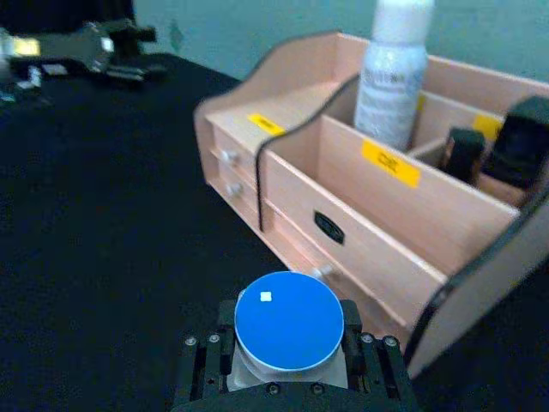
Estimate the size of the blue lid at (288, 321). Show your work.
Real size ≈ 4.5 cm
Edge pixels: (235, 321), (343, 321)
Apparent size = 343 − 235 = 108 px
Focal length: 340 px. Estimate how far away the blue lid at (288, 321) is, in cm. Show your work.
Distance from the camera = focal length × real size ÷ apparent size = 340 × 4.5 ÷ 108 = 14.2 cm
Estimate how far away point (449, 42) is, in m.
0.364
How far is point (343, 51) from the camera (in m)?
0.383
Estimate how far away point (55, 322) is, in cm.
25.6
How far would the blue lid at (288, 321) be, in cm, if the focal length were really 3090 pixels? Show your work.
Distance from the camera = focal length × real size ÷ apparent size = 3090 × 4.5 ÷ 108 = 128.8 cm
